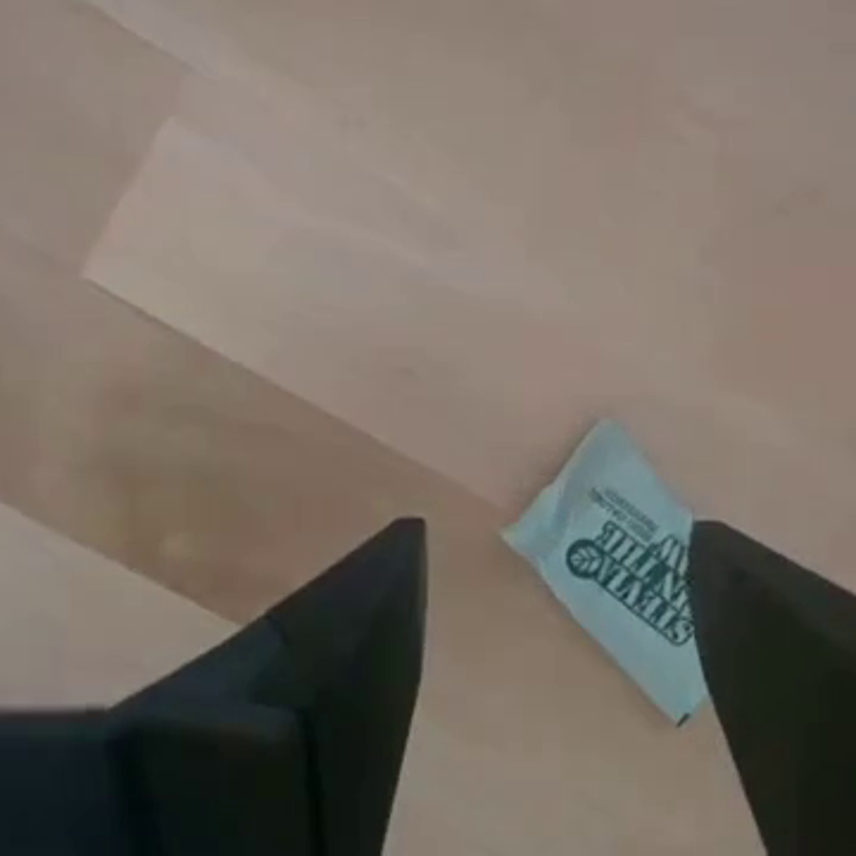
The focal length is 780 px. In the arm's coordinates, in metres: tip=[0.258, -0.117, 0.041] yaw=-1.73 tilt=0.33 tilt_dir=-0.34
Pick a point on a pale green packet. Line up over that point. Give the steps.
Pale green packet: pixel (598, 533)
Where the gripper would land: (520, 505)
Gap right in the image ≈ 0.017 m
Gap up in the image ≈ -0.006 m
Image right, in the arm's axes = (cos(yaw), sin(yaw)) = (cos(-1.73), sin(-1.73)) = (-0.159, -0.987)
Image up, in the arm's axes = (-sin(yaw), cos(yaw)) = (0.987, -0.159)
Move = gap right * image right + gap up * image up = 0.017 * (-0.159, -0.987) + (-0.006) * (0.987, -0.159) = (-0.009, -0.016) m
New position = tip + move = (0.258, -0.117) + (-0.009, -0.016) = (0.249, -0.133) m
Length of the move = sqrt((-0.009)^2 + (-0.016)^2) = 0.018 m
Lined up before moving (within 0.02 m)? 0.018 < 0.02, so yes
